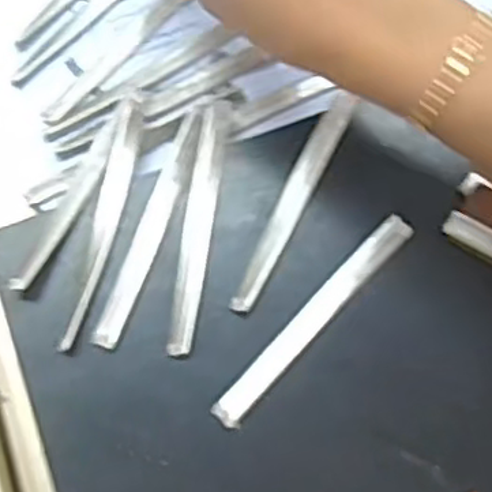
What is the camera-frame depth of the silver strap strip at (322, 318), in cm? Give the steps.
Opposite edges: (404, 220), (220, 423)
Real size across the view ≈ 12.3 cm
Apparent size = √((404 − 220)² + (423 − 220)²) = 274 px
Focal length ≈ 850 px
Distance from the camera = focal length × real size / apparent size = 850 × 12.3 / 274 = 38.2 cm
